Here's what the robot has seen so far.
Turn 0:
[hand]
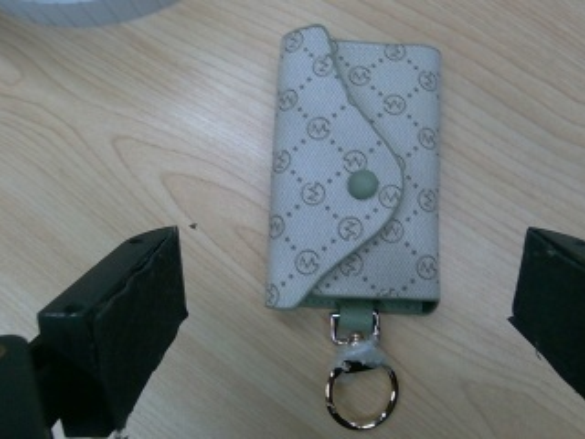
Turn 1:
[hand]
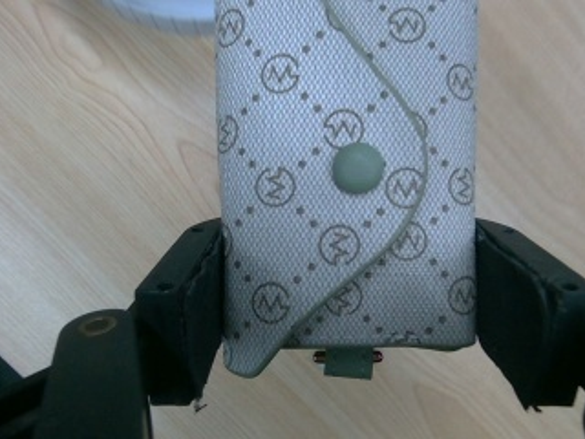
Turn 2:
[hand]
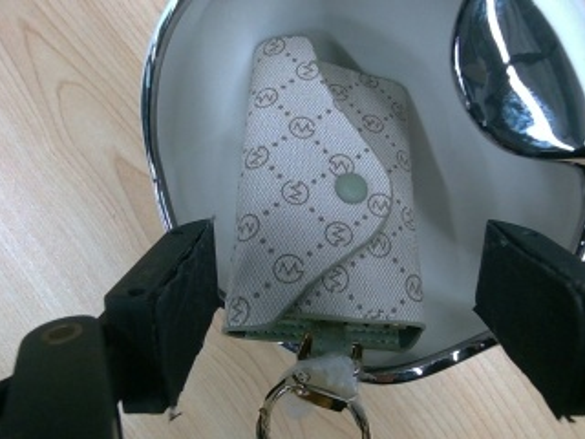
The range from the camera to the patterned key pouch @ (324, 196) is 0.122 meters.
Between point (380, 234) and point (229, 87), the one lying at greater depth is point (229, 87).
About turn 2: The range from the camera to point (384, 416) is 0.210 meters.
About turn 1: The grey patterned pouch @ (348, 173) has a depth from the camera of 0.073 meters.
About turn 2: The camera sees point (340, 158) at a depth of 0.128 meters.
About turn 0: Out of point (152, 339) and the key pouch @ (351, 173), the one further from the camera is the key pouch @ (351, 173).
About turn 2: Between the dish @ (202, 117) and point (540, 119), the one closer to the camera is point (540, 119).
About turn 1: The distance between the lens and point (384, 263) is 0.076 meters.
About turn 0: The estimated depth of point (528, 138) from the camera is 0.162 meters.
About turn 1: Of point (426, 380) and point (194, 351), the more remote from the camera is point (426, 380).
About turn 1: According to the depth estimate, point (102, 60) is 0.204 meters from the camera.
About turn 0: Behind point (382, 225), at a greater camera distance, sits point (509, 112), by 0.031 meters.
